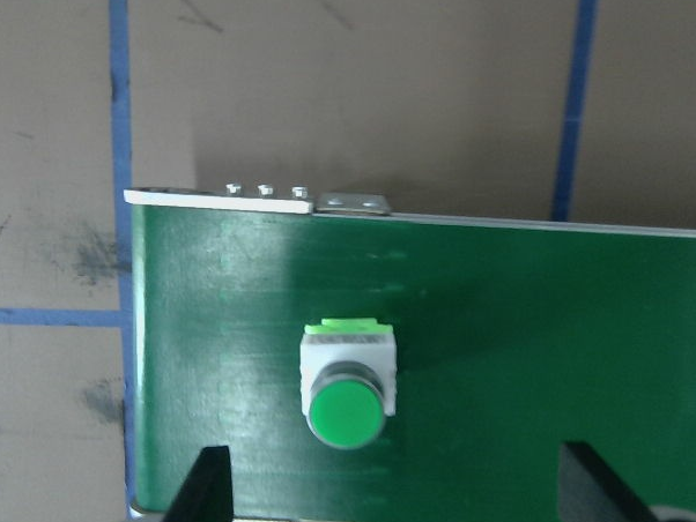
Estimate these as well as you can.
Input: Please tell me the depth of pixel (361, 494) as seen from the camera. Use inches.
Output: Approximately 10.1 inches.
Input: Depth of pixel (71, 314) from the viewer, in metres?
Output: Estimated at 0.311 metres.
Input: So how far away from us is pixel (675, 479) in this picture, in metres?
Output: 0.254 metres.
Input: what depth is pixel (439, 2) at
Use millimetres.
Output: Approximately 273 millimetres.
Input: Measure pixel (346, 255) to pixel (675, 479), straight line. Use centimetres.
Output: About 19.2 centimetres, straight-line.
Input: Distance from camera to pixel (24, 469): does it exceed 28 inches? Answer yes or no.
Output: no
